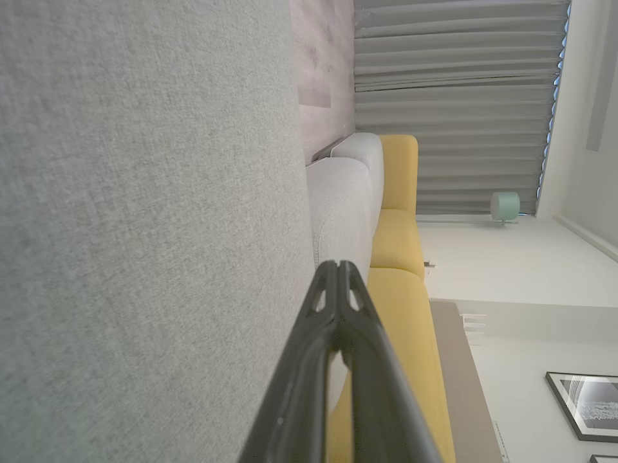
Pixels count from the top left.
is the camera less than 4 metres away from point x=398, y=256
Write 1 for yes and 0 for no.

1

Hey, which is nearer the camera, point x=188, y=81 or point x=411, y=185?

Of the two, point x=188, y=81 and point x=411, y=185, the one nearest the camera is point x=188, y=81.

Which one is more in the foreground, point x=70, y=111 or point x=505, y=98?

Between point x=70, y=111 and point x=505, y=98, the lens is nearest to point x=70, y=111.

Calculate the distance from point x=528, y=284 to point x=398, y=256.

A string stretched from point x=528, y=284 to point x=398, y=256 would measure 1.01 metres.

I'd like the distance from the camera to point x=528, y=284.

Relative to the camera, point x=528, y=284 sits at a depth of 2.00 metres.

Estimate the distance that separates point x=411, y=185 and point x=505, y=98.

Point x=505, y=98 lies at a distance from point x=411, y=185 of about 1.44 metres.

